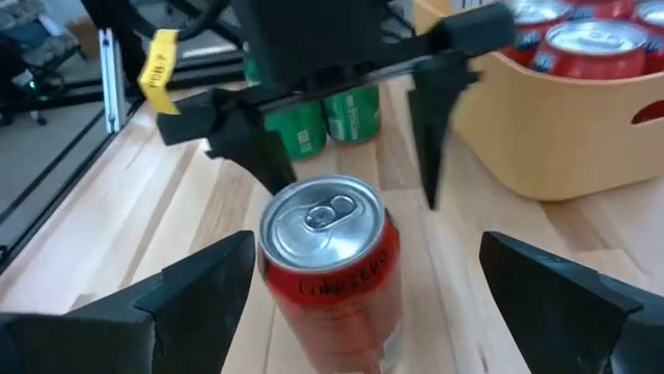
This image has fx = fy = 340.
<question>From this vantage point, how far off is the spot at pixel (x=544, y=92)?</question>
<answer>0.209 metres</answer>
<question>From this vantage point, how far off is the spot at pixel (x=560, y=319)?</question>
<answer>0.073 metres</answer>
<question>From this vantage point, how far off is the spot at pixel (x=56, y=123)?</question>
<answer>0.543 metres</answer>
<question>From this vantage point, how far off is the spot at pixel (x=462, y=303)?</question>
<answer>0.234 metres</answer>
